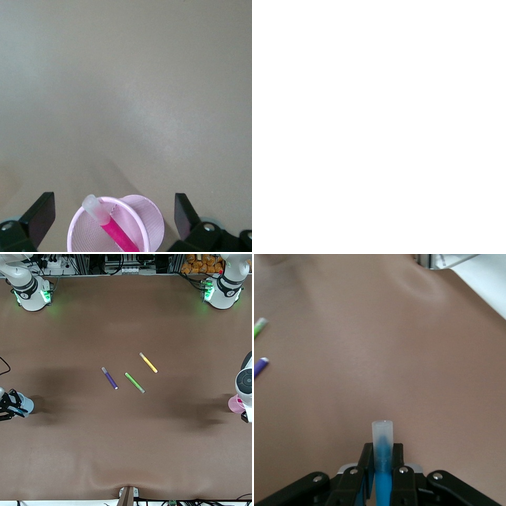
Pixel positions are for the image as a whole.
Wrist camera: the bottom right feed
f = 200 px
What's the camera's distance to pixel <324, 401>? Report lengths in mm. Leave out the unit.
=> 393
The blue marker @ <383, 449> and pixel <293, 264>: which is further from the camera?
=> pixel <293, 264>
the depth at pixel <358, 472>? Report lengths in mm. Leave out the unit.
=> 118
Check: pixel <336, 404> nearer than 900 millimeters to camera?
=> yep
